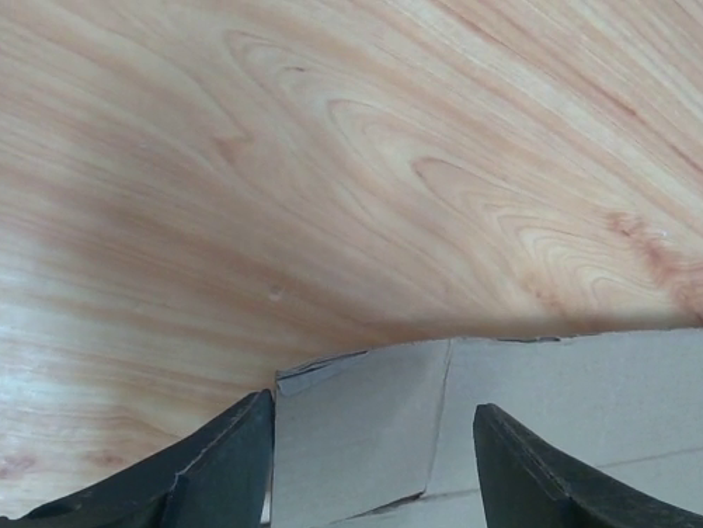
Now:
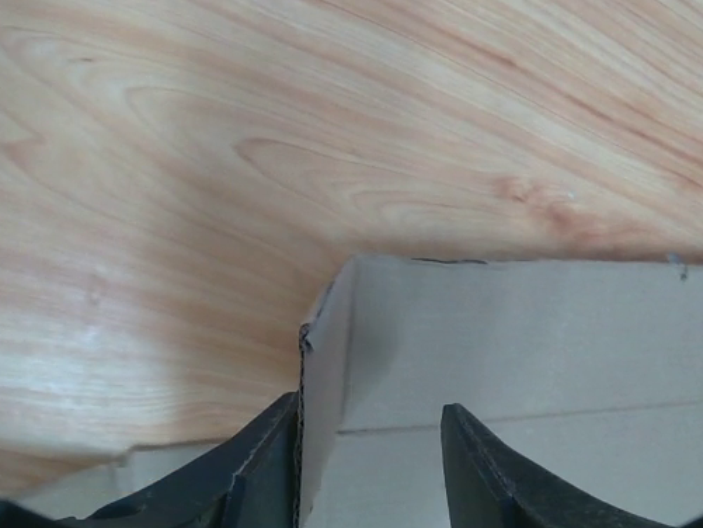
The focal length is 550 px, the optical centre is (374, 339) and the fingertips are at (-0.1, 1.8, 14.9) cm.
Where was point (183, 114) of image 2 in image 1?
[372, 128]
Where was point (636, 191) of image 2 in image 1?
out of view
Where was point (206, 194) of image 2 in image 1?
[382, 204]
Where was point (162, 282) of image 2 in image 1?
[333, 282]
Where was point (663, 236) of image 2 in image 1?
out of view
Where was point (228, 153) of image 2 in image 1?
[404, 168]
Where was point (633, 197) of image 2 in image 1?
out of view
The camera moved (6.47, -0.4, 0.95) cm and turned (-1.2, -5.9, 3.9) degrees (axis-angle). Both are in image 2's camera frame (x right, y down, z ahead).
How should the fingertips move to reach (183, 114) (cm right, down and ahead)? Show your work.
Match in image 1: (372, 128)
Lens distortion: small
Without the rotation = (372, 128) rotated by (1.2, 5.9, -3.9) degrees = (414, 113)
Parallax in x = 414 - 183 = 231 px
Pixels from centre = 414 - 374 = 40 px
Depth = (focal length * move right - pixels from centre * move ahead) / parallax = (550 * 6.47 - 40 * 0.95) / 231 = (3558.5 - 38) / 231 = 3520.5 / 231 = 15.2 cm
Right of the camera = (x - centre x) * depth / focal length = (183 - 374) * 15.2 / 550 = -5.3 cm
Down from the camera = (y - centre y) * depth / focal length = (114 - 339) * 15.2 / 550 = -6.2 cm
Offset = (right, down, depth) - fingertips = (-5.3, -6.2, 15.2) - (-0.1, 1.8, 14.9) = (-5.2, -8.0, 0.3) cm
Is that point where the fingertips would close? no
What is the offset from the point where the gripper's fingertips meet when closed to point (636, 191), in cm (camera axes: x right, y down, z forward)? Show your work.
Match in image 1: out of view, so can't triangulate
Depth by eye ~ 20.4 cm
Right of the camera = (x - centre x) * depth / focal length = (636 - 374) * 20.4 / 550 = 9.7 cm
Down from the camera = (y - centre y) * depth / focal length = (191 - 339) * 20.4 / 550 = -5.5 cm
Offset = (right, down, depth) - fingertips = (9.7, -5.5, 20.4) - (-0.1, 1.8, 14.9) = (9.8, -7.3, 5.5) cm
Is that point where the fingertips would close? no
